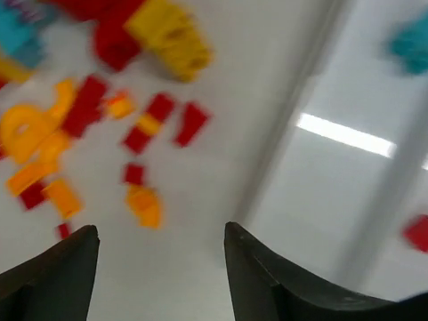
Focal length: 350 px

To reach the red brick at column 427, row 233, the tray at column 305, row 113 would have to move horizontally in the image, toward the right.
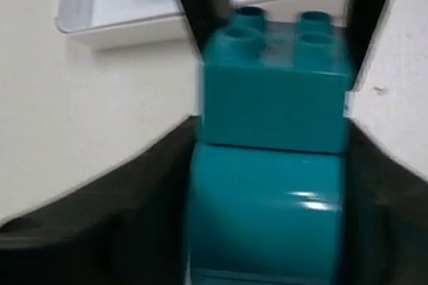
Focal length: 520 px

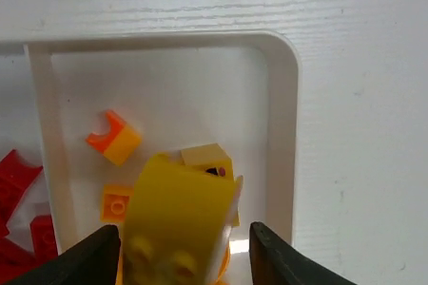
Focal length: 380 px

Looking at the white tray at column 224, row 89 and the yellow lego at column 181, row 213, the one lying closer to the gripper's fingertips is the yellow lego.
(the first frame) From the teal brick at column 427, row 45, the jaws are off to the left as seen in the photo.
